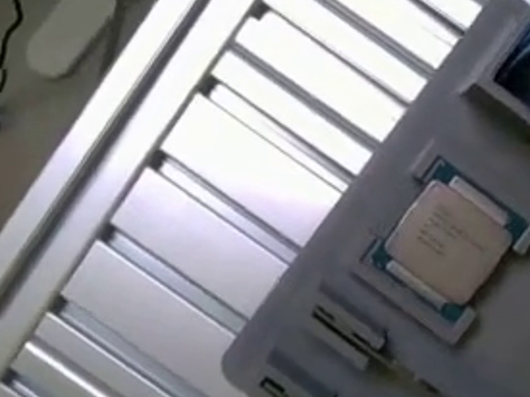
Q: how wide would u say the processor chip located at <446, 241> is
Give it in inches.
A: approx. 1.7 in
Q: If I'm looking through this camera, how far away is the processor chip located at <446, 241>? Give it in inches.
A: approx. 12.3 in
